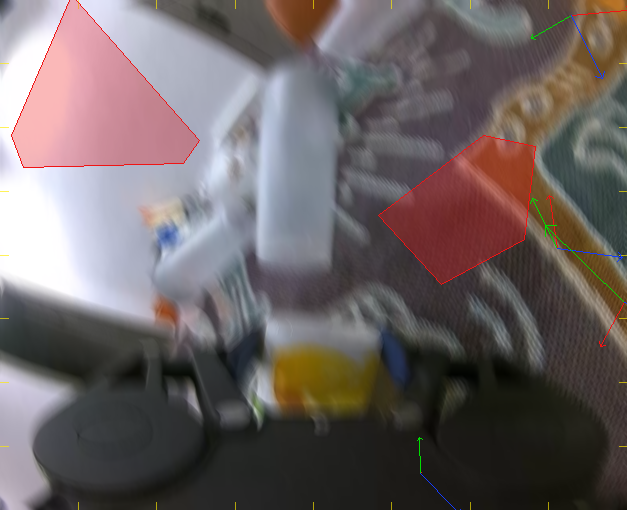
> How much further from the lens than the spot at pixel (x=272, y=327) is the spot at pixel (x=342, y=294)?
8.8 cm
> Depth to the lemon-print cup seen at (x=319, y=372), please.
10.7 cm
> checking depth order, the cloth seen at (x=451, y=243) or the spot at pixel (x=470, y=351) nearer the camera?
The spot at pixel (x=470, y=351)
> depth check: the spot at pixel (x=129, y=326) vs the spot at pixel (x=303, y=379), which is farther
The spot at pixel (x=129, y=326)
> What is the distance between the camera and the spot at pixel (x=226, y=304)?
34.2 cm
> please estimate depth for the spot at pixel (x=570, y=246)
9.7 cm
